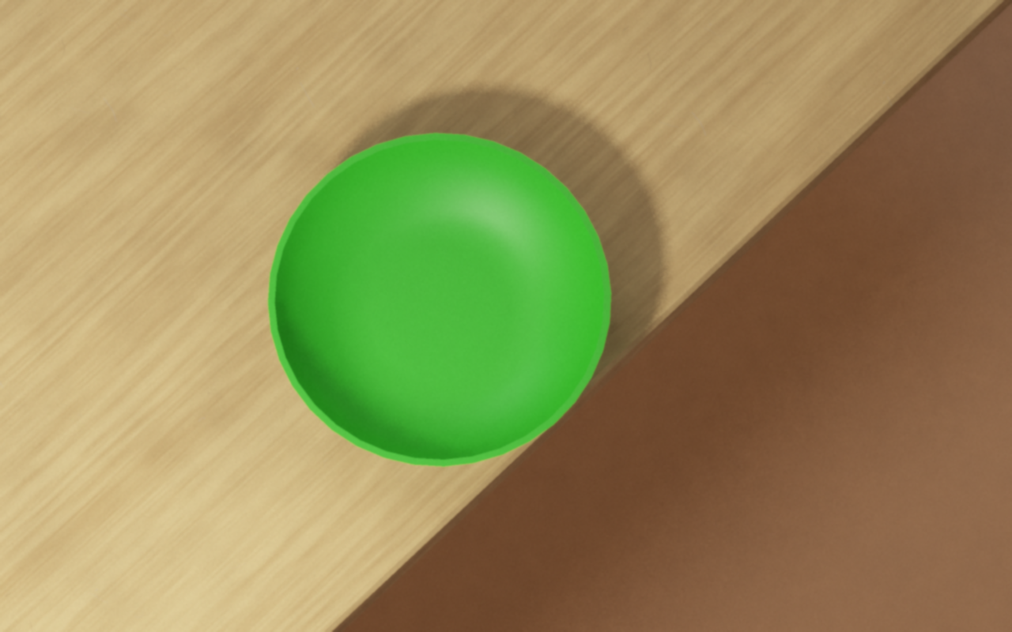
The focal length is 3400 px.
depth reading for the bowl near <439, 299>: 1.47 metres.
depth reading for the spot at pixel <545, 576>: 2.29 metres.
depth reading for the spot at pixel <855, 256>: 2.34 metres.
